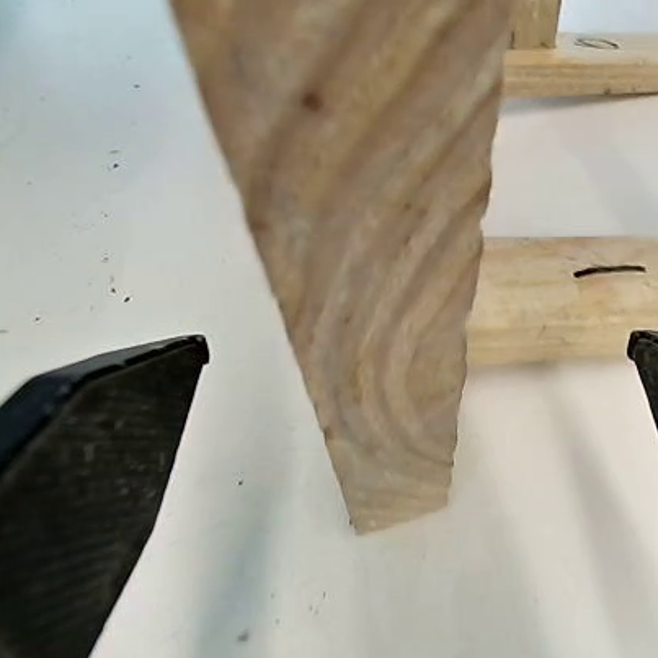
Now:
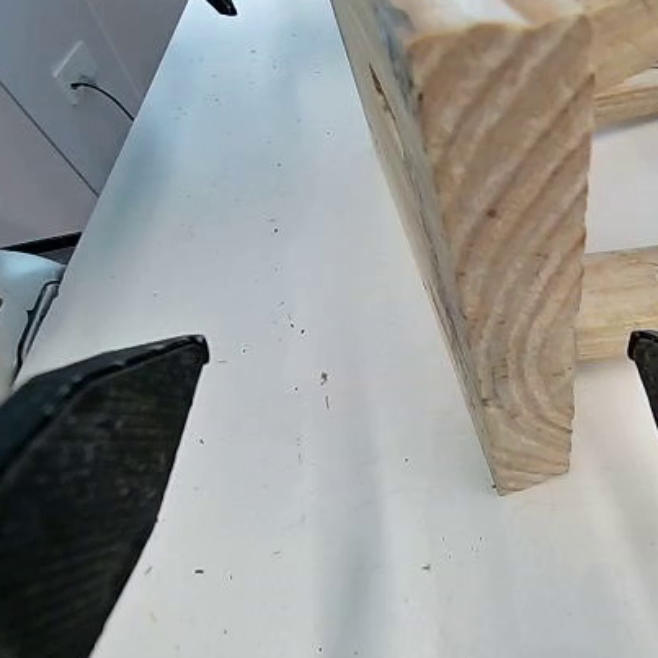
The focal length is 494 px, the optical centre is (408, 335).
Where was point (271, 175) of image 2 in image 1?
[124, 96]
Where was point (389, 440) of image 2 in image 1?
[224, 456]
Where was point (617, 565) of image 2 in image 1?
[498, 636]
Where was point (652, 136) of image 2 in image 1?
[574, 120]
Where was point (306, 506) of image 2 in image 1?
hidden
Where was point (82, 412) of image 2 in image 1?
on the gripper
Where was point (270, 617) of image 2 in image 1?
out of view
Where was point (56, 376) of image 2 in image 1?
on the gripper
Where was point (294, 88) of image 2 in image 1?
hidden
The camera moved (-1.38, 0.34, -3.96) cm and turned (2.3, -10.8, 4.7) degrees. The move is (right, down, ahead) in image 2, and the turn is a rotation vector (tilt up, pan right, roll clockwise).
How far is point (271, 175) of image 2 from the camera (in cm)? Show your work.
Same point in image 1: (124, 96)
Lens distortion: small
Corrected for the turn = (124, 96) rotated by (-2.3, 10.8, -4.7) degrees = (225, 157)
Shift in x = 225 - 271 = -46 px
Pixels from centre = 225 - 408 = -183 px
Depth = (focal length * move right - pixels from centre * move ahead) / shift = (494 * (-1.38) - (-183) * (-3.96)) / (-46) = (-681.72 - 724.68) / (-46) = -1406.4 / (-46) = 30.6 cm
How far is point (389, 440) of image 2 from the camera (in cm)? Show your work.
Same point in image 1: (224, 456)
Lens distortion: small
Corrected for the turn = (224, 456) rotated by (-2.3, 10.8, -4.7) degrees = (333, 481)
Shift in x = 333 - 389 = -56 px
Pixels from centre = 333 - 408 = -75 px
Depth = (focal length * move right - pixels from centre * move ahead) / shift = (494 * (-1.38) - (-75) * (-3.96)) / (-56) = (-681.72 - 297) / (-56) = -978.72 / (-56) = 17.5 cm
